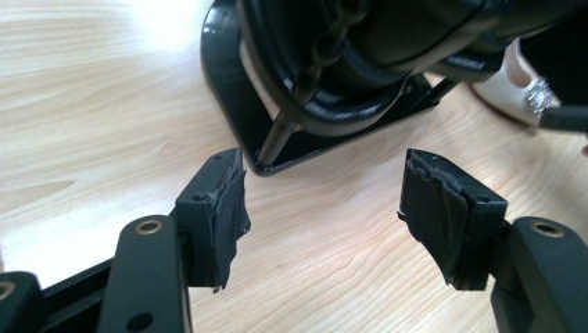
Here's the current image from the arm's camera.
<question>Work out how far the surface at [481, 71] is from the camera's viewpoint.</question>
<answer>27.1 cm</answer>
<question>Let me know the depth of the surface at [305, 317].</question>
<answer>23.8 cm</answer>
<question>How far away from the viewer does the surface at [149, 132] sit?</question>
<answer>25.8 cm</answer>
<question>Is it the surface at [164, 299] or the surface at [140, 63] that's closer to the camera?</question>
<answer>the surface at [164, 299]</answer>
